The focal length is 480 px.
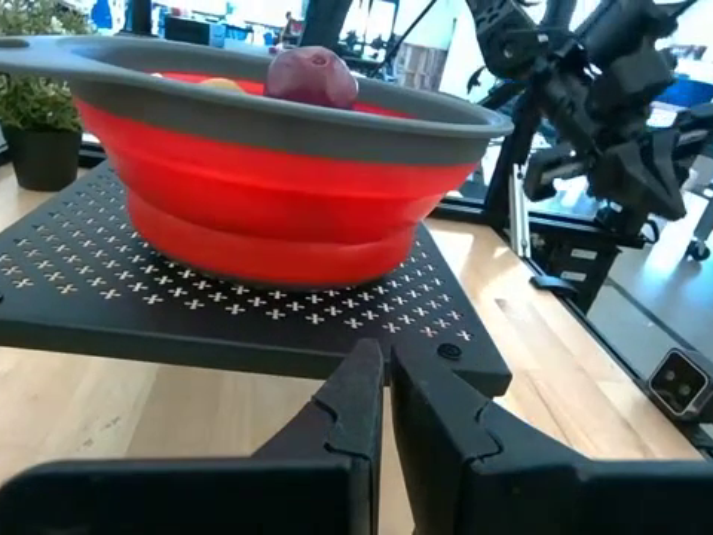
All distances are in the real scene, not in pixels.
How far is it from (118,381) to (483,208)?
625 millimetres

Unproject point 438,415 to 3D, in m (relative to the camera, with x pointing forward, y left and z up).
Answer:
(0.071, -0.012, -0.022)

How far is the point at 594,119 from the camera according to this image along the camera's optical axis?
451mm

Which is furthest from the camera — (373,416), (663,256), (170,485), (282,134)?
(663,256)

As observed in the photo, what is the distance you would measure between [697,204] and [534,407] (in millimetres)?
4171

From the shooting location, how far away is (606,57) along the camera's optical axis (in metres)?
0.46

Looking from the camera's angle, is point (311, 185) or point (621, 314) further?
point (621, 314)

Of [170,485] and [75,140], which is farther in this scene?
[75,140]

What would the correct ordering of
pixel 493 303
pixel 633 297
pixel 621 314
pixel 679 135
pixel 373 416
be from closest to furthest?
pixel 373 416
pixel 679 135
pixel 493 303
pixel 621 314
pixel 633 297

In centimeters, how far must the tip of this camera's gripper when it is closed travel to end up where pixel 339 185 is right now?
6.5

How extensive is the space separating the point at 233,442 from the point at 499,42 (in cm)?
46.0

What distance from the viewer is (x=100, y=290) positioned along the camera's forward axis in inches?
7.12

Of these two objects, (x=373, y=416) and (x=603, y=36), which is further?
(x=603, y=36)

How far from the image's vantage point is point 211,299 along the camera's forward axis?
0.19 metres

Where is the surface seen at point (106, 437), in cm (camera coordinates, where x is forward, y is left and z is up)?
(27.9, 15.0, -10.2)

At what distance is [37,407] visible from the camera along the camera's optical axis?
288mm

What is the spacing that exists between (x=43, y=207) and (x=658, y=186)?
0.46 meters

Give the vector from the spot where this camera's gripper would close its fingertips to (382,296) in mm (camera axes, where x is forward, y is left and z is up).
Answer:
(111, -6, 7)

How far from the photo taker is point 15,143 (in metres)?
0.54

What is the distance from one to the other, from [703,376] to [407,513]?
281mm

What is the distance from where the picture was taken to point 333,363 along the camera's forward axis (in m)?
0.18

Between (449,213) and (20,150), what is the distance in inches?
23.37

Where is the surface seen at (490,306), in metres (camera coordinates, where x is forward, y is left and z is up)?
(0.534, -0.147, -0.043)

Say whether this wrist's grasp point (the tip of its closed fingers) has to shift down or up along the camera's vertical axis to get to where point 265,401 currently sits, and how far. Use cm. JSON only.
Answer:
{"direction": "down", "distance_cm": 7.4}

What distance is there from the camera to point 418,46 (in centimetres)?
471.6

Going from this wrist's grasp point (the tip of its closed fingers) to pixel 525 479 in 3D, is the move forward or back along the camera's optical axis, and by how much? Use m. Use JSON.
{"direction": "back", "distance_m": 0.064}

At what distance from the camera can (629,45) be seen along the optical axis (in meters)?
0.45
